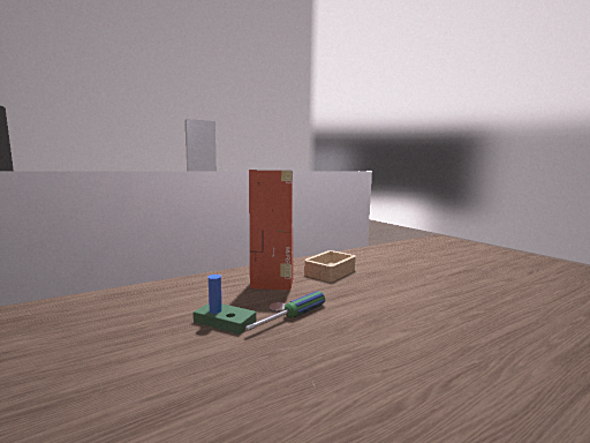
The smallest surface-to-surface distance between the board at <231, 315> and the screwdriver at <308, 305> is 0.007m.
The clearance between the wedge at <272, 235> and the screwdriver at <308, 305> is 0.056m.
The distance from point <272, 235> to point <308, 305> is 0.123m.
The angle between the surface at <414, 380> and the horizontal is 0 deg.
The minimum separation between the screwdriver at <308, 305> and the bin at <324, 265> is 0.087m.
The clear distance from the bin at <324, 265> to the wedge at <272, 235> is 0.025m.
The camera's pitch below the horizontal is 10 deg.
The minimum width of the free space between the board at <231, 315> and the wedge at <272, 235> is 0.090m.
